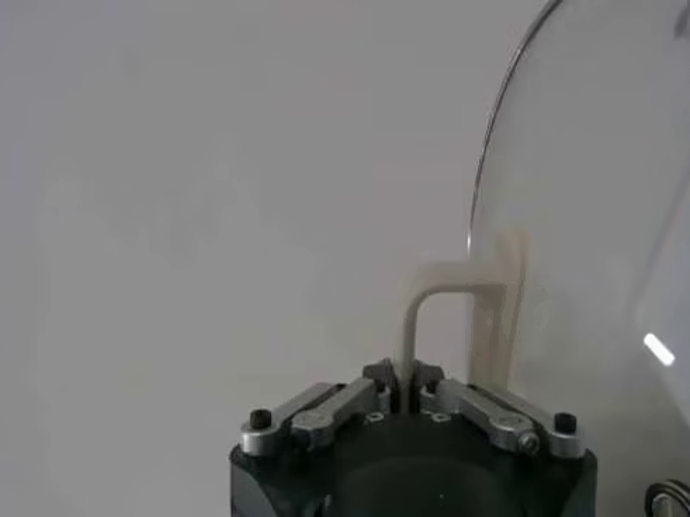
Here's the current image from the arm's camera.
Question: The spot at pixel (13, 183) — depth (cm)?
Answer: 50.9 centimeters.

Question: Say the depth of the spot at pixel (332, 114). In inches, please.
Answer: 18.9 inches or so.

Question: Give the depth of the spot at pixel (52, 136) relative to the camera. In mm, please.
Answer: The depth is 496 millimeters.

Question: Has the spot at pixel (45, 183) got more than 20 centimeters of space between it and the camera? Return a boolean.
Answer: true

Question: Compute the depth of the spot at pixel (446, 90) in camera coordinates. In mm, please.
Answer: The depth is 465 millimeters.

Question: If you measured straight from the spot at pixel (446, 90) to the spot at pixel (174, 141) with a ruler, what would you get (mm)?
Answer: Roughly 285 millimeters.

